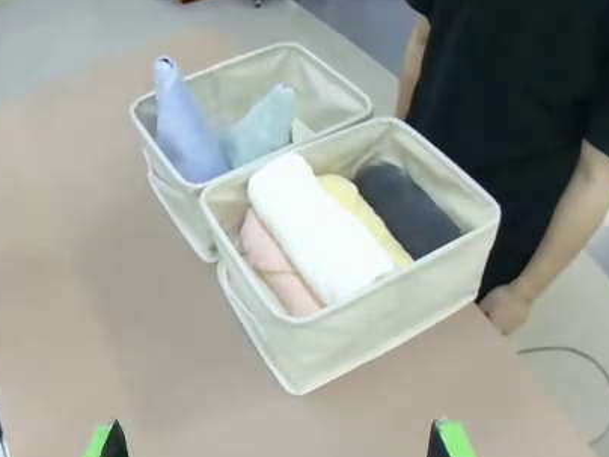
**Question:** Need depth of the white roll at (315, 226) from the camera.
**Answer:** 22.9 in

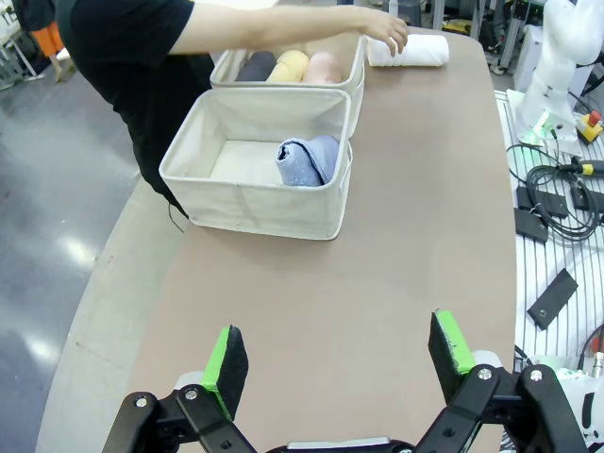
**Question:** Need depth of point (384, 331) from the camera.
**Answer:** 19.2 in

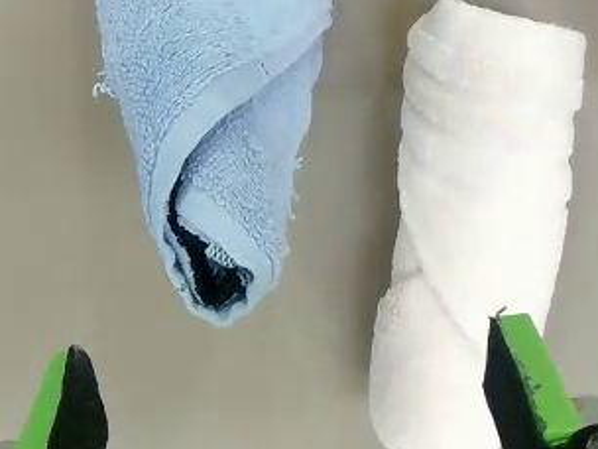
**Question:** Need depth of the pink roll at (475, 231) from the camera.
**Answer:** 11.7 in

